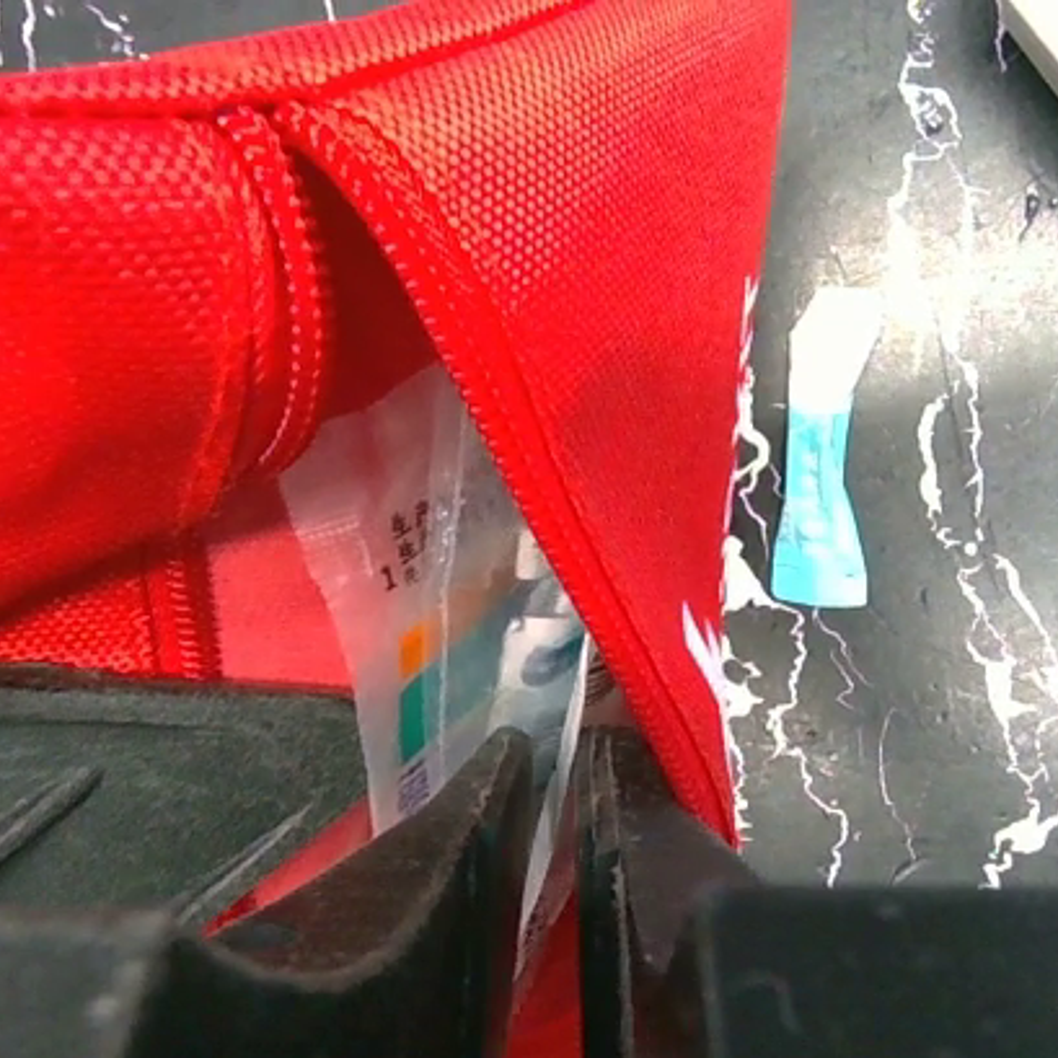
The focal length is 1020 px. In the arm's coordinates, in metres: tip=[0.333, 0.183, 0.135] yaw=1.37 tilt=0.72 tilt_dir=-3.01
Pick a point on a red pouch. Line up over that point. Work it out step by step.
Red pouch: pixel (159, 265)
Going straight down, the gripper lands at: (552, 744)
Gap right in the image ≈ -0.015 m
Gap up in the image ≈ 0.059 m
Image right, in the arm's axes = (cos(yaw), sin(yaw)) = (cos(1.37), sin(1.37)) = (0.199, 0.980)
Image up, in the arm's axes = (-sin(yaw), cos(yaw)) = (-0.980, 0.199)
Move = gap right × image right + gap up × image up = -0.015 × (0.199, 0.980) + 0.059 × (-0.980, 0.199) = (-0.061, -0.003) m
Goal = tip + move = (0.333, 0.183) + (-0.061, -0.003) = (0.272, 0.180) m
Distance to move = √((-0.061)² + (-0.003)²) = 0.061 m
Lined up before the move (within 0.02 m)? 0.061 ≥ 0.02, so no
